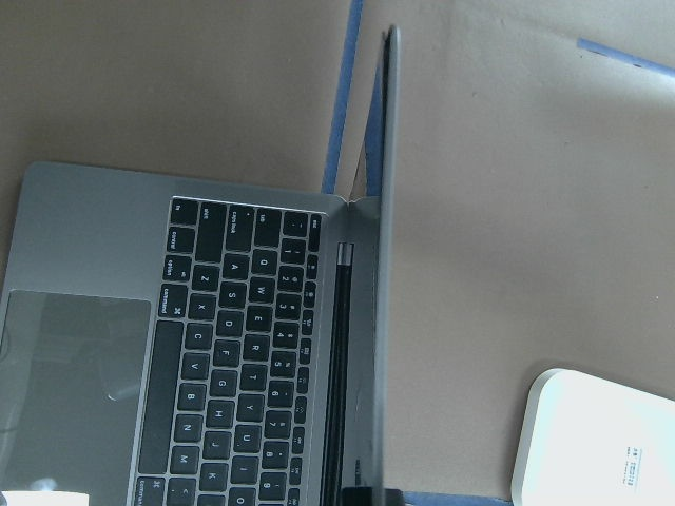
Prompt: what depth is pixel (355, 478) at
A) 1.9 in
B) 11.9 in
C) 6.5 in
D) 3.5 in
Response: C) 6.5 in

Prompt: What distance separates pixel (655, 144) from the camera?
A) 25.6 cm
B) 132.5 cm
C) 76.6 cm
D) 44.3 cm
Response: D) 44.3 cm

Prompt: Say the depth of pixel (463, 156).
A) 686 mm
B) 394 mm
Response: B) 394 mm

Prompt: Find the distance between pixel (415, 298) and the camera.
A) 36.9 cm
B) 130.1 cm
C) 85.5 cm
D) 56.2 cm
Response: A) 36.9 cm

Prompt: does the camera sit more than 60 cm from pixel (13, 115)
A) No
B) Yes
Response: A) No

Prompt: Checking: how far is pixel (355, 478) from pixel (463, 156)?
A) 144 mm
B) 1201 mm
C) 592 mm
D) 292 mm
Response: D) 292 mm

